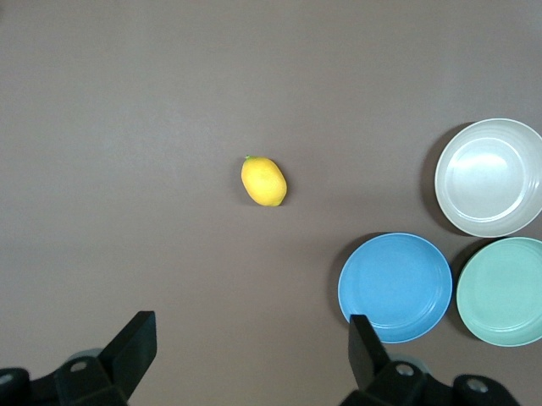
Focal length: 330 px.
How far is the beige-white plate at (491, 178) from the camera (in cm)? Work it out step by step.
Real size ≈ 19.7 cm
Edges: (487, 119), (487, 237)
Size in the image = 237 − 119 = 118 px
Depth = focal length × real size ÷ size in the image = 330 × 19.7 ÷ 118 = 55.1 cm
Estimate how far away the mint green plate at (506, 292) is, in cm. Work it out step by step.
Real size ≈ 19.0 cm
Edges: (498, 240), (498, 345)
Size in the image = 345 − 240 = 105 px
Depth = focal length × real size ÷ size in the image = 330 × 19.0 ÷ 105 = 59.7 cm
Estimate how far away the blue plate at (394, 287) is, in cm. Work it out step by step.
Real size ≈ 19.4 cm
Edges: (349, 257), (443, 315)
Size in the image = √((443 − 349)² + (315 − 257)²) = 110 px
Depth = focal length × real size ÷ size in the image = 330 × 19.4 ÷ 110 = 58.2 cm
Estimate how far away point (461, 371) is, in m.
0.604
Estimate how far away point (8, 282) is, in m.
0.582
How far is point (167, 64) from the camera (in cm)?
53.7
